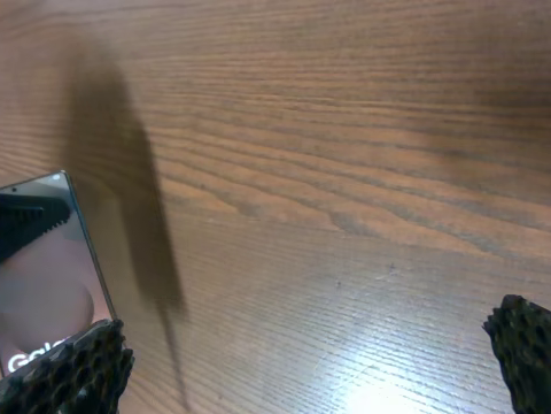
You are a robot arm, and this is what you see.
Is the fingertip distance to the phone @ (43, 293) shorter than 620 mm?
Answer: Yes
